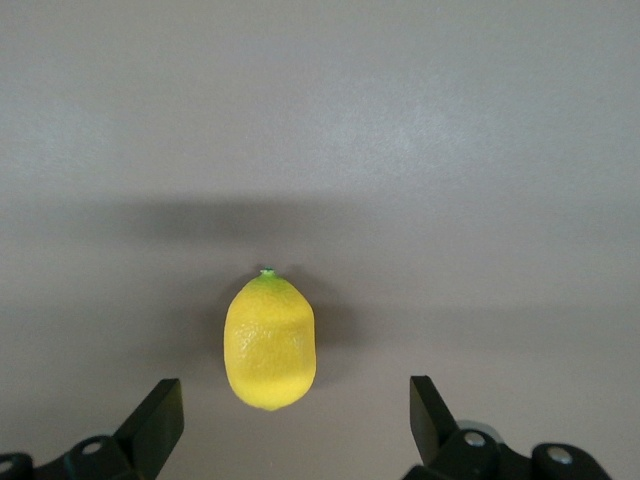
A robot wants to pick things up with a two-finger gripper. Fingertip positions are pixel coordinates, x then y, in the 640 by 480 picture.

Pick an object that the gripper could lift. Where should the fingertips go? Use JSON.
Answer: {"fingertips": [[213, 338], [330, 334]]}

